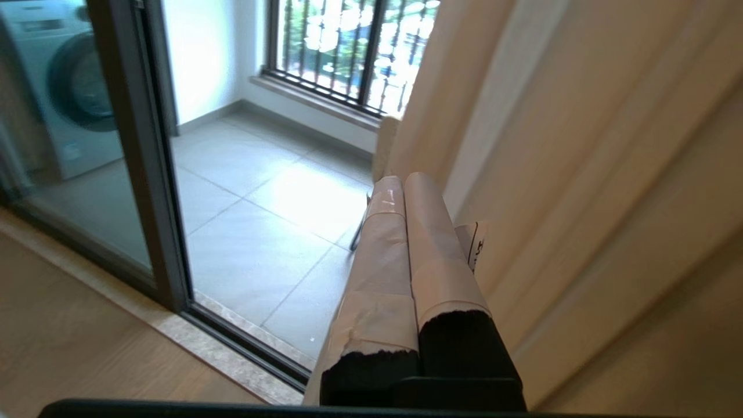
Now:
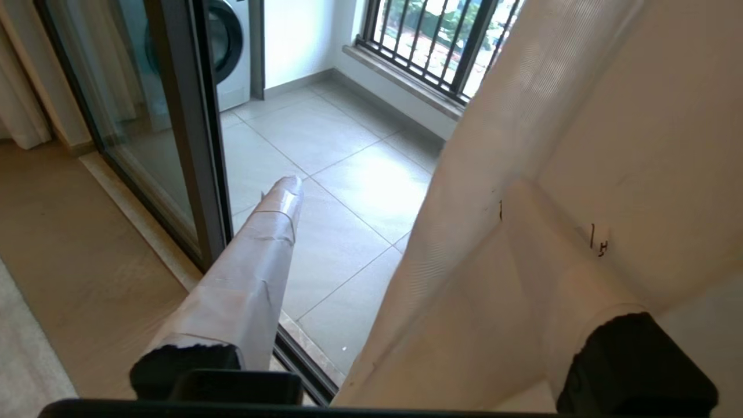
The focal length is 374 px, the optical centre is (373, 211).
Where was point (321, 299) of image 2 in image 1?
[280, 303]
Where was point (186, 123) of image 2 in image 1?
[137, 139]
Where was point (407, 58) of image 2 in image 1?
[312, 82]
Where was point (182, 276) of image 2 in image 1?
[133, 308]
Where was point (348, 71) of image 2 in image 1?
[258, 100]
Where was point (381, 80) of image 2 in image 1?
[292, 103]
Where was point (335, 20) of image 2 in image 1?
[238, 53]
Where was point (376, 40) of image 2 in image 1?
[280, 69]
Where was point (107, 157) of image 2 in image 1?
[17, 209]
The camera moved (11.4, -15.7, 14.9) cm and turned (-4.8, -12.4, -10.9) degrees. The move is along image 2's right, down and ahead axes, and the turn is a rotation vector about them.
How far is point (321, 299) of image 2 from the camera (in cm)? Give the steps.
Match in image 1: (280, 303)
Lens distortion: small
Without the rotation = (280, 303) rotated by (4.8, 12.4, 10.9) degrees = (351, 257)
Parallax in y = 257 - 299 = -42 px
Pixels from centre = 257 - 211 = 46 px
Depth = (focal length * move down - pixels from centre * move ahead) / parallax = (374 * (-15.7) - 46 * 14.9) / (-42) = (-5871.8 - 685.4) / (-42) = -6557.2 / (-42) = 156.1 cm
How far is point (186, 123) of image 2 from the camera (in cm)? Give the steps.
Match in image 1: (137, 139)
Lens distortion: small
Without the rotation = (137, 139) rotated by (4.8, 12.4, 10.9) degrees = (252, 82)
Parallax in x = 252 - 186 = 66 px
Pixels from centre = 252 - 373 = -121 px
Depth = (focal length * move right - pixels from centre * move ahead) / parallax = (374 * 11.4 - (-121) * 14.9) / 66 = (4263.6 - (-1802.9)) / 66 = 6066.5 / 66 = 91.9 cm
